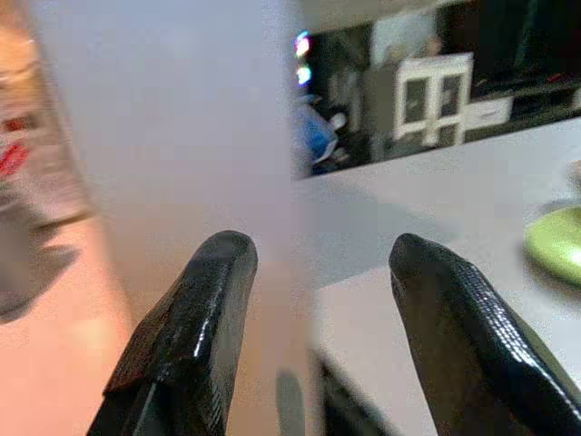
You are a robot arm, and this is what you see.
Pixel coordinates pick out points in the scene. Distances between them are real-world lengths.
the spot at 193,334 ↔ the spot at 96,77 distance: 114 mm
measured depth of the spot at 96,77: 133 mm
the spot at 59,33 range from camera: 125 mm
